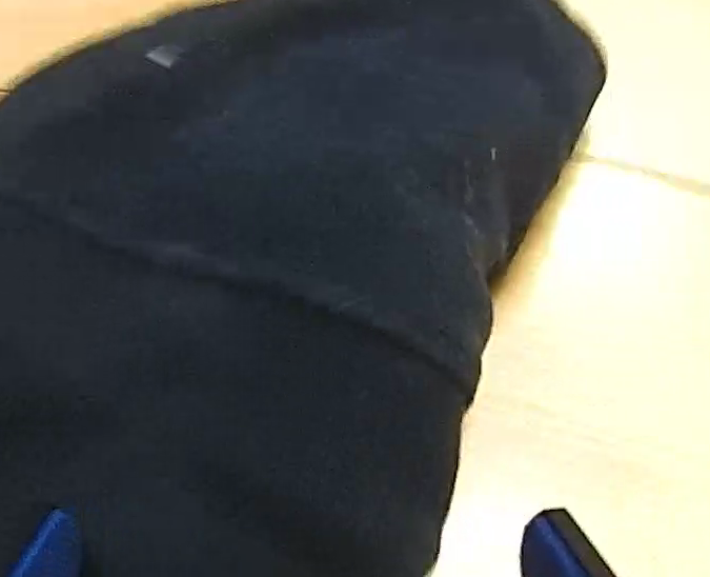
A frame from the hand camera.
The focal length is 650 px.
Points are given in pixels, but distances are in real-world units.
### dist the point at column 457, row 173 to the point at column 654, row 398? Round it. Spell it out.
twelve centimetres

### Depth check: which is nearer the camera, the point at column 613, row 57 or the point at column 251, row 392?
the point at column 251, row 392

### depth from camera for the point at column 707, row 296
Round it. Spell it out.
twenty-seven centimetres

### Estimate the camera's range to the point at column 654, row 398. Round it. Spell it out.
twenty-five centimetres

